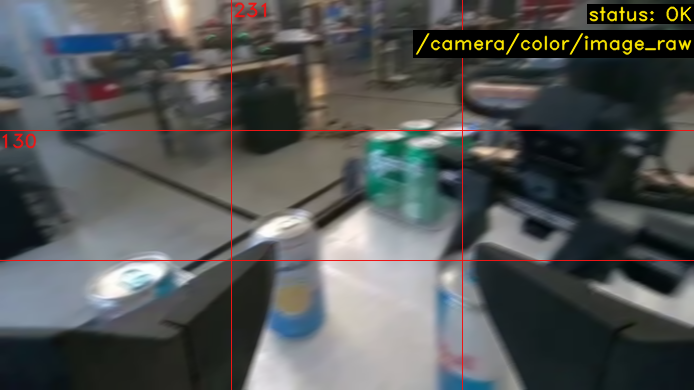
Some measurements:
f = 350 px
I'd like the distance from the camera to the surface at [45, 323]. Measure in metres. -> Approx. 1.67 m.
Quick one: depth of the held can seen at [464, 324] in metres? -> Approx. 0.22 m.
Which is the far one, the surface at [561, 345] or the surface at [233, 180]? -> The surface at [233, 180].
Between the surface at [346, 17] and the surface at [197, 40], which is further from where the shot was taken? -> The surface at [346, 17].
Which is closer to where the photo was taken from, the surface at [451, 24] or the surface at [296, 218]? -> The surface at [296, 218].
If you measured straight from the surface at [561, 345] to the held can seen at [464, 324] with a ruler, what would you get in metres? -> Approx. 0.16 m.
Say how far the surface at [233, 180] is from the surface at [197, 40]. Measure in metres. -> Approx. 1.41 m.
